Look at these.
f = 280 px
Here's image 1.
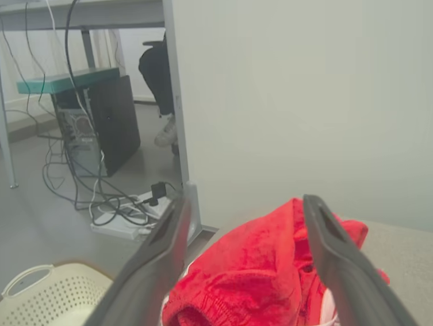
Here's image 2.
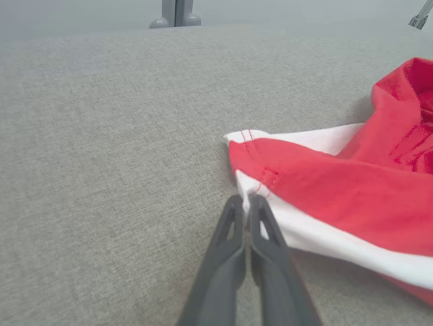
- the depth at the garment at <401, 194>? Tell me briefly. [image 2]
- 139 millimeters from the camera.
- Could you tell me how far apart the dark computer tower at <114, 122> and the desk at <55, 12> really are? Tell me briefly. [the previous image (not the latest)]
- Somewhere around 765 millimeters.
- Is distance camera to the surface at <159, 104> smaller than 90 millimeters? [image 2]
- No.
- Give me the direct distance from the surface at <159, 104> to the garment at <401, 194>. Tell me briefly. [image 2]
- Around 163 millimeters.
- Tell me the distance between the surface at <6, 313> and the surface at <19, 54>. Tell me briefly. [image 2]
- roughly 189 millimeters
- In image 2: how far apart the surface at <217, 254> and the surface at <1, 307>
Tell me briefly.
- Somewhere around 96 millimeters.
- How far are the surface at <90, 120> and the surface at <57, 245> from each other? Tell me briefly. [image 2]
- Estimated: 84 millimeters.
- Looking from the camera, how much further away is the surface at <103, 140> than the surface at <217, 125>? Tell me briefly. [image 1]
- 720 millimeters behind.
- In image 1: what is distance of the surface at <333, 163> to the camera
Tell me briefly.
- I'd estimate 691 millimeters.
